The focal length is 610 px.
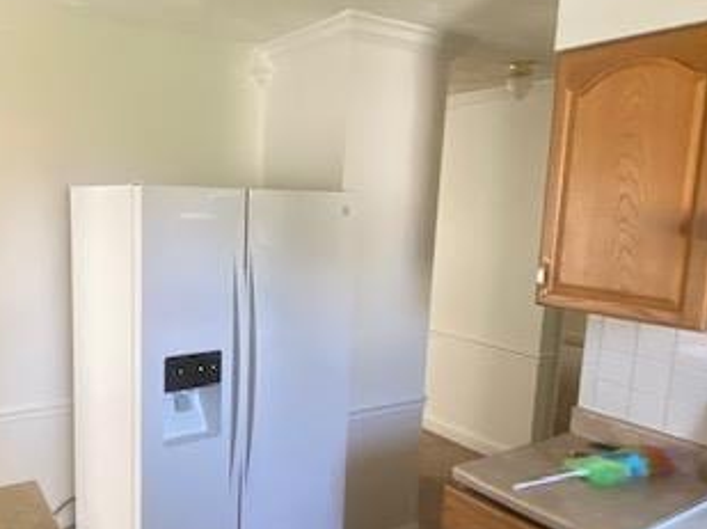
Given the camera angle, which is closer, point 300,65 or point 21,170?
point 21,170

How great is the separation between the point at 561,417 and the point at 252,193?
2.85 metres

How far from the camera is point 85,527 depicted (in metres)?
2.23

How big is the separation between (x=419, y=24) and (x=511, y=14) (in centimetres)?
34

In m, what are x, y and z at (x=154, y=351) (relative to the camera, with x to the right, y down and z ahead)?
(-0.64, 0.28, 1.83)

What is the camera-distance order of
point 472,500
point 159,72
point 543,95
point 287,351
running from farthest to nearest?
point 543,95 → point 159,72 → point 287,351 → point 472,500

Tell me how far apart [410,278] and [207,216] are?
3.95 feet

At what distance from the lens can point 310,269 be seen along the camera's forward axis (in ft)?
7.26

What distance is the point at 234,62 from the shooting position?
2818mm

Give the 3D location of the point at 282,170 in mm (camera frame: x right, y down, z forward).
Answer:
(-354, -434, 2837)

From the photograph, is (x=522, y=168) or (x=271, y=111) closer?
(x=271, y=111)

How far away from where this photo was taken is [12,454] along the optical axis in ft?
7.38

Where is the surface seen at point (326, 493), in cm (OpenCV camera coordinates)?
(-12, 90, 236)

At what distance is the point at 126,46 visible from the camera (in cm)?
247

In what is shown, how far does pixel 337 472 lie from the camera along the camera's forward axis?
240cm

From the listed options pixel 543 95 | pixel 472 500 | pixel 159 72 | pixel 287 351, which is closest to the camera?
pixel 472 500

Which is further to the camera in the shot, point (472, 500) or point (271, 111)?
point (271, 111)

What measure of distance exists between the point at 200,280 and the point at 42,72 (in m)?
1.15

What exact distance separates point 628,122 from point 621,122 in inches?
0.7

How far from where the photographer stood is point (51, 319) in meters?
2.33

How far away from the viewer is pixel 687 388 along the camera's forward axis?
198 cm

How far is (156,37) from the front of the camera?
2555mm

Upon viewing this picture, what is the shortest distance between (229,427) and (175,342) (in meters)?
0.38
